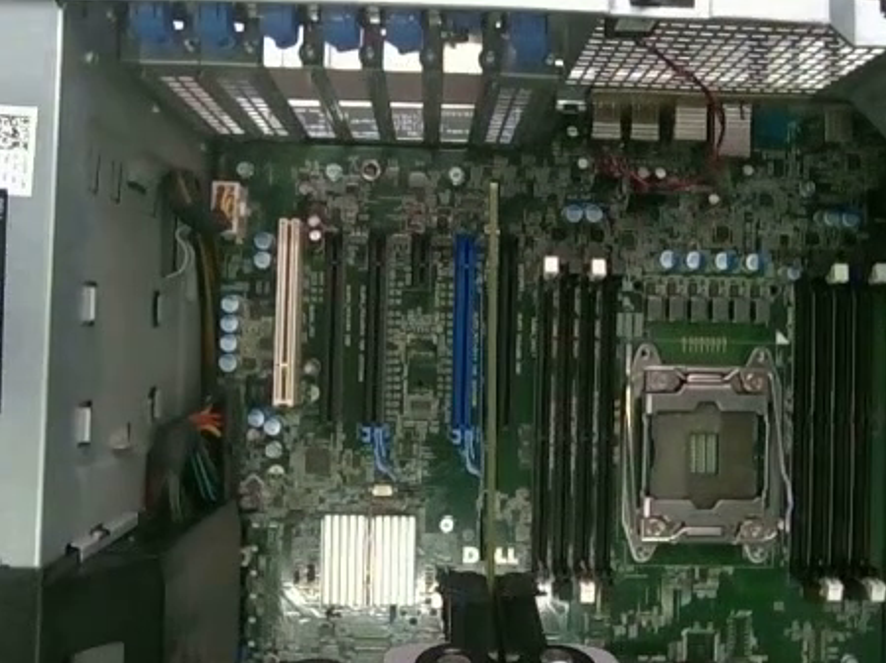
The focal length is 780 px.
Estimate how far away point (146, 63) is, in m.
0.262
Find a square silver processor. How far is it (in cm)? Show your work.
Position in the image: (709, 449)
Endpoints: (707, 366), (707, 542)
Size in pixels = 542 - 366 = 176 px
Actual size ~ 8.3 cm
Depth = focal length * actual size / size in pixels = 780 * 8.3 / 176 = 36.8 cm
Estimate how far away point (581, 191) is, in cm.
37.3
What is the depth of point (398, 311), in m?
0.369
